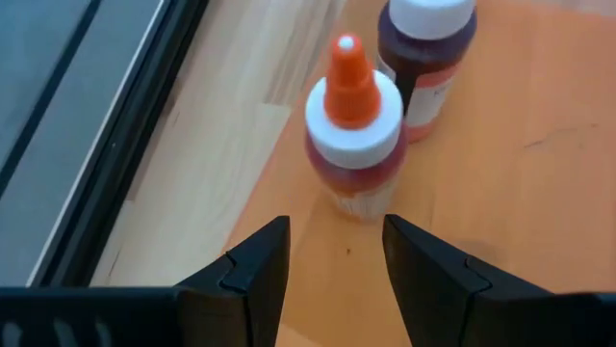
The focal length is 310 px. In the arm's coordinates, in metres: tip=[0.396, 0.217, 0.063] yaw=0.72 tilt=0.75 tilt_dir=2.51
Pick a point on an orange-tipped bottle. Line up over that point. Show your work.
Orange-tipped bottle: at (353, 135)
Going straight down, the gripper lands at: (352, 254)
Gap right in the picture ≈ 0.008 m
Gap up in the picture ≈ 0.025 m
Picture right, in the arm's axes = (cos(yaw), sin(yaw)) = (cos(0.72), sin(0.72)) = (0.752, 0.659)
Picture up, in the arm's axes = (-sin(yaw), cos(yaw)) = (-0.659, 0.752)
Move = gap right × picture right + gap up × picture up = 0.008 × (0.752, 0.659) + 0.025 × (-0.659, 0.752) = (-0.010, 0.024) m
Goal = tip + move = (0.396, 0.217) + (-0.010, 0.024) = (0.386, 0.241) m
Length of the move = √((-0.010)² + 0.024²) = 0.026 m
Lined up before the move (within 0.02 m)? 0.026 ≥ 0.02, so no
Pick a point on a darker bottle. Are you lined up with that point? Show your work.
Darker bottle: at (426, 48)
Going straight down, the gripper lands at: (352, 254)
Gap right in the picture ≈ 0.036 m
Gap up in the picture ≈ 0.062 m
Picture right, in the arm's axes = (cos(yaw), sin(yaw)) = (cos(0.72), sin(0.72)) = (0.752, 0.659)
Picture up, in the arm's axes = (-sin(yaw), cos(yaw)) = (-0.659, 0.752)
Move = gap right × picture right + gap up × picture up = 0.036 × (0.752, 0.659) + 0.062 × (-0.659, 0.752) = (-0.014, 0.070) m
Goal = tip + move = (0.396, 0.217) + (-0.014, 0.070) = (0.382, 0.287) m
Length of the move = √((-0.014)² + 0.070²) = 0.071 m
Lined up (within 0.02 m)? 0.071 ≥ 0.02, so no
